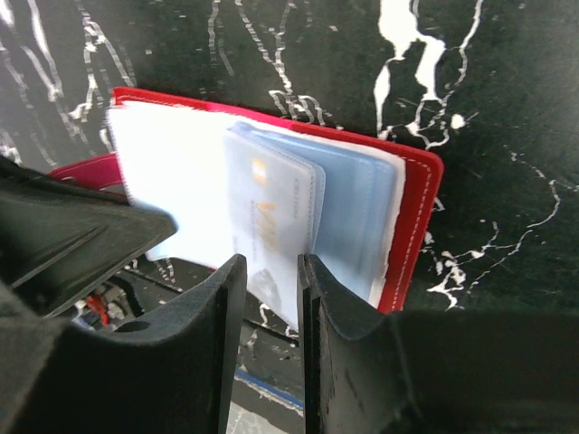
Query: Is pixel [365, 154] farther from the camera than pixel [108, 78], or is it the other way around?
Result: pixel [108, 78]
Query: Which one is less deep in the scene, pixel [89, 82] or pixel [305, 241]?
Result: pixel [305, 241]
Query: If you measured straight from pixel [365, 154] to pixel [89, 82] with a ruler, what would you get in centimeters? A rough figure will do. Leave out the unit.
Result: 16
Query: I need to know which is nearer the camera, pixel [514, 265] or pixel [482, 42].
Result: pixel [482, 42]
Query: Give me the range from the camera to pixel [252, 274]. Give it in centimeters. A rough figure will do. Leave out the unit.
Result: 19
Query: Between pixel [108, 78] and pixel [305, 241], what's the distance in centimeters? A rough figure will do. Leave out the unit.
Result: 14
